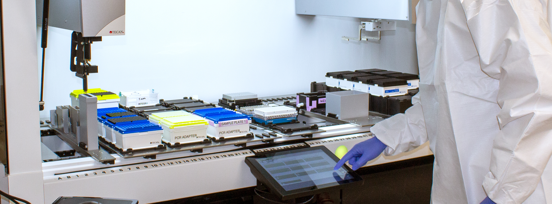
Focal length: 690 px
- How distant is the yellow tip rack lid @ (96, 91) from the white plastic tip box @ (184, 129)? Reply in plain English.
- Going straight from the white plastic tip box @ (184, 129) to the yellow tip rack lid @ (96, 91) covers 41 centimeters.
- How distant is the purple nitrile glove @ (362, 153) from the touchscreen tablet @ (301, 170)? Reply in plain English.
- Going straight from the touchscreen tablet @ (301, 170) to the purple nitrile glove @ (362, 153) covers 20 centimeters.
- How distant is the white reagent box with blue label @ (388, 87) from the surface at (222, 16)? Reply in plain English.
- Going straight from the surface at (222, 16) to the white reagent box with blue label @ (388, 87) covers 64 centimeters.
